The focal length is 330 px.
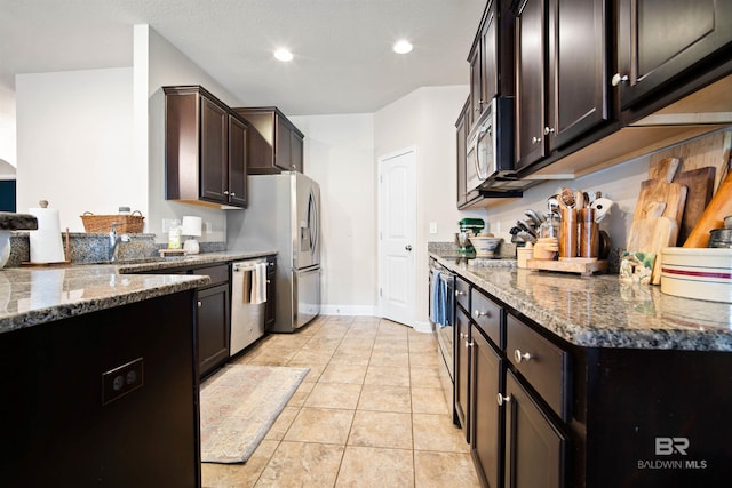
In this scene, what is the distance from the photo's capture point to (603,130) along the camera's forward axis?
1.03 m

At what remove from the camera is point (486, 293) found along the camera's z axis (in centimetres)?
119

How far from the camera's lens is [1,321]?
55 centimetres

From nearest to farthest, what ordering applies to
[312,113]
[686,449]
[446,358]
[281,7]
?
[686,449] < [446,358] < [281,7] < [312,113]

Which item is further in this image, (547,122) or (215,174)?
(215,174)

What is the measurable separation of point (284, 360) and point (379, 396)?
1037 mm

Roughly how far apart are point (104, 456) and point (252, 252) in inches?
114

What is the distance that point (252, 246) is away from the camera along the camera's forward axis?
3.70 meters

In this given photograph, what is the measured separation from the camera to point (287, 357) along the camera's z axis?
9.64ft

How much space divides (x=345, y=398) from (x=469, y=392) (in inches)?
39.6

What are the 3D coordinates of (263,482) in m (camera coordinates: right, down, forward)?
(-0.45, 1.04, 1.43)

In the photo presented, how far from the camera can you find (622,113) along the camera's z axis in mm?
939

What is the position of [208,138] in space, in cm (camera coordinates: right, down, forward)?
(-143, -96, 297)

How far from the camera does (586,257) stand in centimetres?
131

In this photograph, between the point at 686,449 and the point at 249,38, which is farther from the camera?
the point at 249,38

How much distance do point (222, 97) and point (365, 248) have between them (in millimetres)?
2523

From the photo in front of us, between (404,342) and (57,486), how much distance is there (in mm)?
2908

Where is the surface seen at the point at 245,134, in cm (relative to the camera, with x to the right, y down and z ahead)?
(-137, -124, 371)

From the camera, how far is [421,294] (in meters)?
3.74

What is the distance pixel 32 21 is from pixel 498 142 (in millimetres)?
3713

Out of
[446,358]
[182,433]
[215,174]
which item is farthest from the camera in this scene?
[215,174]

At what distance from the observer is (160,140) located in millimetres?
2795
